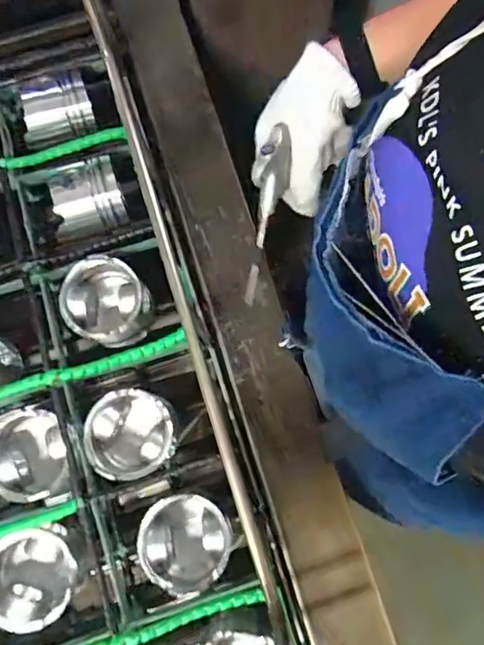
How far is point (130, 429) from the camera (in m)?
0.561
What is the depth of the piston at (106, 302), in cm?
64.8
